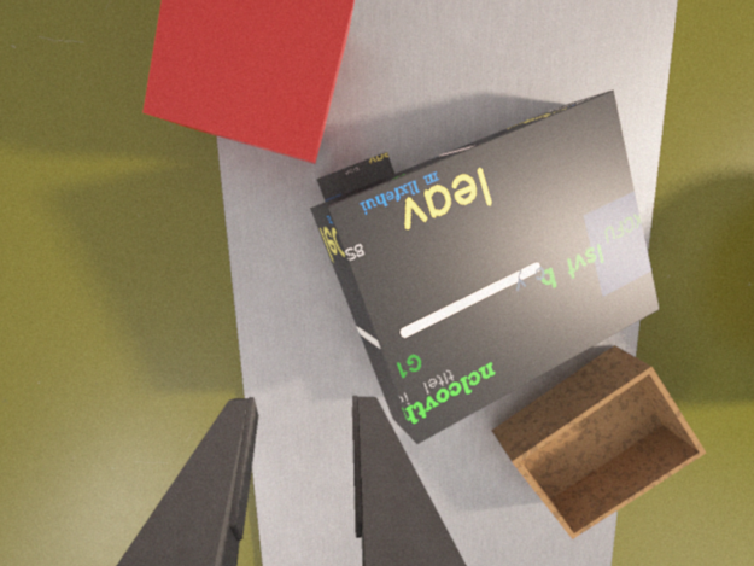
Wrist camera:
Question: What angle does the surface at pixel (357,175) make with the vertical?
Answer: 90 deg.

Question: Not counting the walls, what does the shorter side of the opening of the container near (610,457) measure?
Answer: 0.054 m.

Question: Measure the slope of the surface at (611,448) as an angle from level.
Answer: 0 deg.

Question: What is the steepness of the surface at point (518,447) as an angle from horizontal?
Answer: 90 deg.

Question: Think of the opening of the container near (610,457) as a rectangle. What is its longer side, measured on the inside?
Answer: 0.074 m.

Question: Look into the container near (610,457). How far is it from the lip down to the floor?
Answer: 0.026 m.

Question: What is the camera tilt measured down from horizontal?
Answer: 75 deg.

